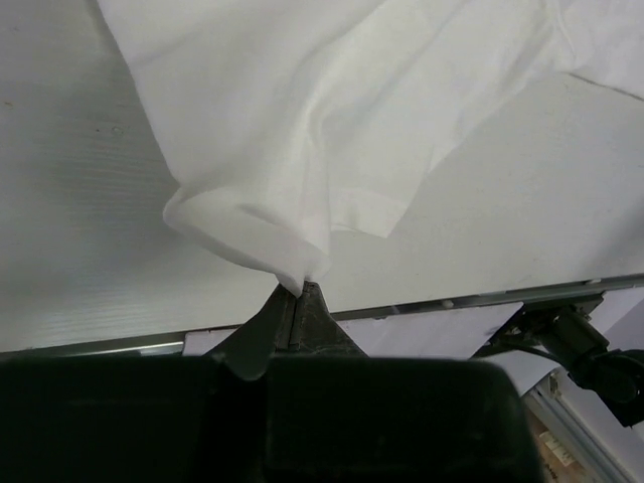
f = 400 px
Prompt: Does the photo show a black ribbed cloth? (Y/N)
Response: N

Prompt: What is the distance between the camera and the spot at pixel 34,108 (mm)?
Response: Approximately 138 mm

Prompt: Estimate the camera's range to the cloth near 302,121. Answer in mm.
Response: Approximately 178 mm

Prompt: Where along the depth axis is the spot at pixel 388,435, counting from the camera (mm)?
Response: Approximately 30 mm

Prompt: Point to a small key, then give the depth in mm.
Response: I can't find the small key in this picture.

